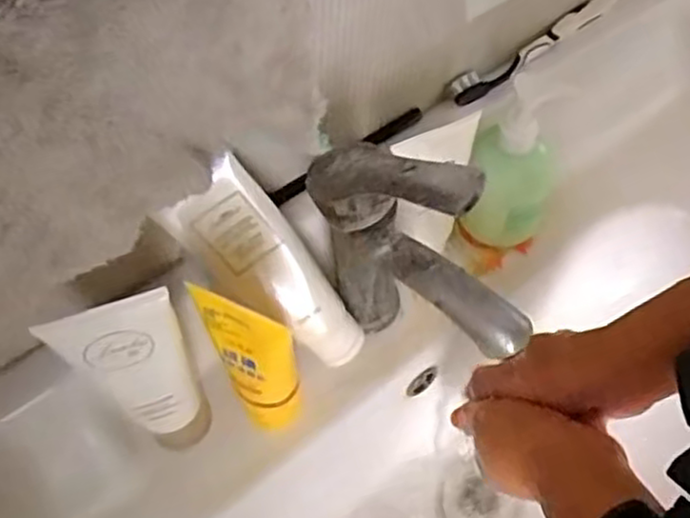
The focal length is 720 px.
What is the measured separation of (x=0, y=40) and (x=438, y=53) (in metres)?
0.353

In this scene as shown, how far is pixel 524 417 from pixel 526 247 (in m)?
0.169

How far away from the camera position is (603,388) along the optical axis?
0.399 meters

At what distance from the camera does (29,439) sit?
44.1cm

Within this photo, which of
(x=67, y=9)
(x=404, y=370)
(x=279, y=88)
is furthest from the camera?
(x=404, y=370)

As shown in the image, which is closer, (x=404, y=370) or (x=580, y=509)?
(x=580, y=509)

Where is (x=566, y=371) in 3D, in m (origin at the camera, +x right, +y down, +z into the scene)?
(0.128, 0.065, 0.405)

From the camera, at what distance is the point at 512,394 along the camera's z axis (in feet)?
1.395

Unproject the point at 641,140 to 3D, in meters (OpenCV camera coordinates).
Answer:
(0.257, -0.102, 0.588)

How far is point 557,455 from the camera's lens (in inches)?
15.36

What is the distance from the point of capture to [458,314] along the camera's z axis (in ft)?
1.287

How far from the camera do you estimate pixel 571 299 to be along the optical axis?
567 mm

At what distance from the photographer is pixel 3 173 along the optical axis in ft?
0.706

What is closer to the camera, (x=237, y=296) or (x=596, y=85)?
(x=237, y=296)

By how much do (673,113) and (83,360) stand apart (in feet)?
1.651

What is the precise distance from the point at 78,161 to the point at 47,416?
259mm

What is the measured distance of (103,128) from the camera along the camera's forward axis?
0.232 m

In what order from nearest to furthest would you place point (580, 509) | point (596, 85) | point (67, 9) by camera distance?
point (67, 9) < point (580, 509) < point (596, 85)

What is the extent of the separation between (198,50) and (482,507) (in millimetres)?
454

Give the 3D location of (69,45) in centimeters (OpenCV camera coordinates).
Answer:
(-7.6, -6.0, 20.6)

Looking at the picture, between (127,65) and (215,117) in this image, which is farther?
(215,117)

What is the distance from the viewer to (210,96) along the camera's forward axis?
256 mm

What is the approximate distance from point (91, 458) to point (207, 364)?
0.086 meters
